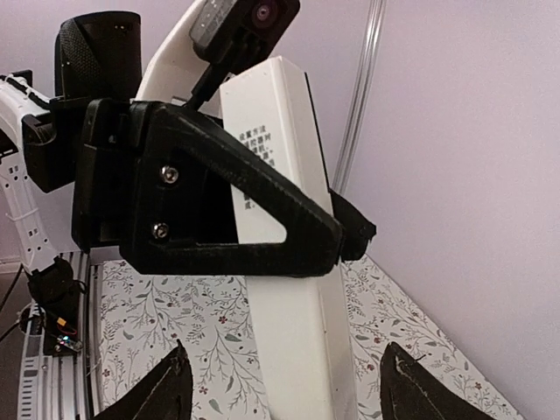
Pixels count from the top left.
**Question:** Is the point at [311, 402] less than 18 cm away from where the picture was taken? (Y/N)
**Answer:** Y

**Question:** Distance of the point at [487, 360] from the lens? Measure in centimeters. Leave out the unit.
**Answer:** 48.5

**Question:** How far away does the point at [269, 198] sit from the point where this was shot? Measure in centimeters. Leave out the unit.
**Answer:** 8.7

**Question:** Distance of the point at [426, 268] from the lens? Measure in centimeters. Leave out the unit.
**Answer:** 65.1

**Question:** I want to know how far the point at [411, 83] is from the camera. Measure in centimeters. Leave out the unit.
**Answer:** 63.8

